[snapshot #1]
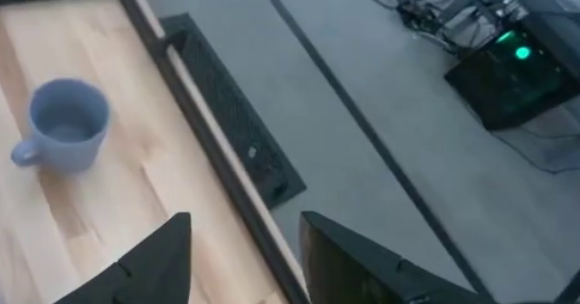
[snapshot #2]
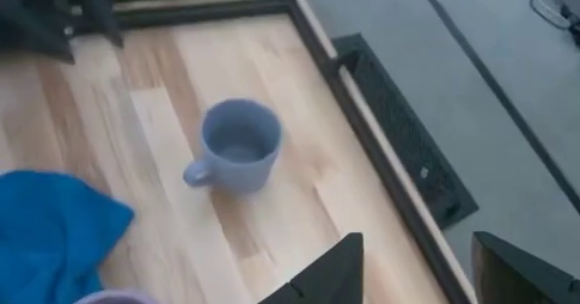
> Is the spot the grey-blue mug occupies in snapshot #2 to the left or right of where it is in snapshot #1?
Right
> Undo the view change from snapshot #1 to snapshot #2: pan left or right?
Right
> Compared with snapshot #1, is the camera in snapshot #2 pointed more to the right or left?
Left
